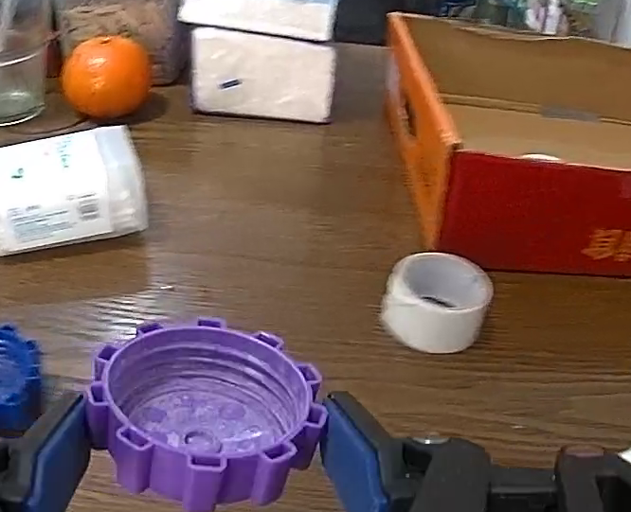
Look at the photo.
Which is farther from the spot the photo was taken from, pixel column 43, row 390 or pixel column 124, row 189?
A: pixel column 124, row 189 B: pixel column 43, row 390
A
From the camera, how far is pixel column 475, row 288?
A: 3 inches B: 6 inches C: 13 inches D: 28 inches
C
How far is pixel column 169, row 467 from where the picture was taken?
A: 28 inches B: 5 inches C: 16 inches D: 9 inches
B
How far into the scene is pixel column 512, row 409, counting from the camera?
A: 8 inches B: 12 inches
B
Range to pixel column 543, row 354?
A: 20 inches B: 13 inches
B
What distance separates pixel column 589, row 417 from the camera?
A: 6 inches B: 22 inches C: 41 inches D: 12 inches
D
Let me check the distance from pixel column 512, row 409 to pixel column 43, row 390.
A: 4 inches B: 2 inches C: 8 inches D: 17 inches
C
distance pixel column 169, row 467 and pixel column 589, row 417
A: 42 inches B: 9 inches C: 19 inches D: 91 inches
B
